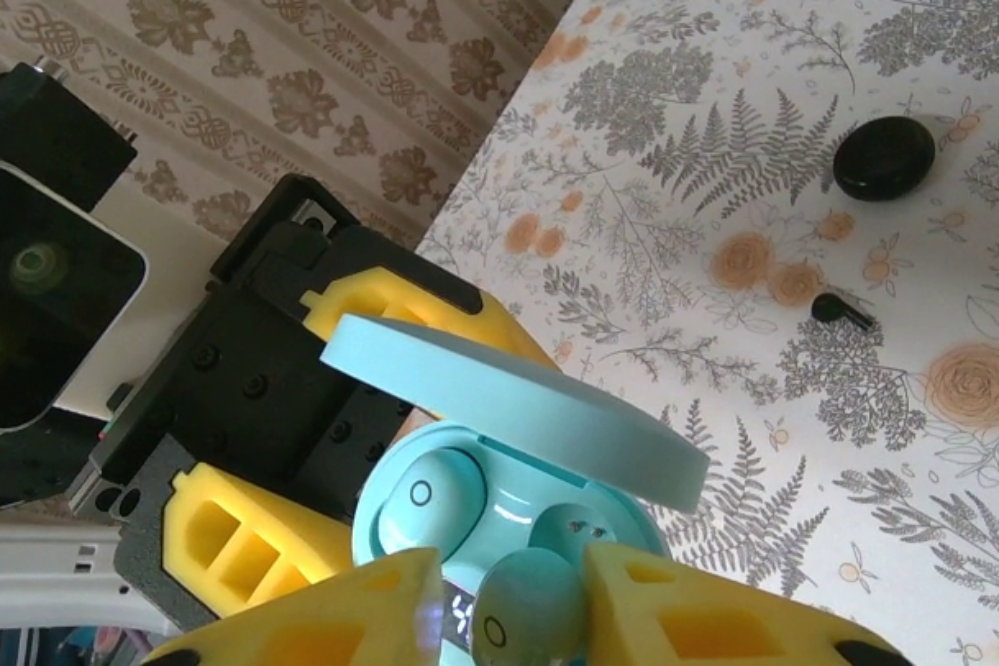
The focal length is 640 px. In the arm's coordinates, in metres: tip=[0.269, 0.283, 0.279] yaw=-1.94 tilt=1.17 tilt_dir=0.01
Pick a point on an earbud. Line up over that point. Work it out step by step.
Earbud: pixel (532, 602)
Where the gripper would land: (514, 574)
Offset right in the image ≈ 0.009 m
Offset up in the image ≈ -0.006 m
Image right, in the arm's axes = (cos(yaw), sin(yaw)) = (cos(-1.94), sin(-1.94)) = (-0.361, -0.933)
Image up, in the arm's axes = (-sin(yaw), cos(yaw)) = (0.933, -0.361)
Move = offset right × image right + offset up × image up = 0.009 × (-0.361, -0.933) + (-0.006) × (0.933, -0.361) = (-0.009, -0.006) m
Goal = tip + move = (0.269, 0.283) + (-0.009, -0.006) = (0.260, 0.277) m
Length of the move = √((-0.009)² + (-0.006)²) = 0.011 m
Lined up already (within 0.02 m)? 0.011 < 0.02, so yes
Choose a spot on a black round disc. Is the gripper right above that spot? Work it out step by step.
Black round disc: pixel (883, 159)
Where the gripper would land: (514, 574)
Offset right in the image ≈ 0.063 m
Offset up in the image ≈ 0.242 m
Image right, in the arm's axes = (cos(yaw), sin(yaw)) = (cos(-1.94), sin(-1.94)) = (-0.361, -0.933)
Image up, in the arm's axes = (-sin(yaw), cos(yaw)) = (0.933, -0.361)
Move = offset right × image right + offset up × image up = 0.063 × (-0.361, -0.933) + 0.242 × (0.933, -0.361) = (0.203, -0.146) m
Goal = tip + move = (0.269, 0.283) + (0.203, -0.146) = (0.472, 0.137) m
Length of the move = √(0.203² + (-0.146)²) = 0.250 m
Lined up (within 0.02 m)? 0.250 ≥ 0.02, so no
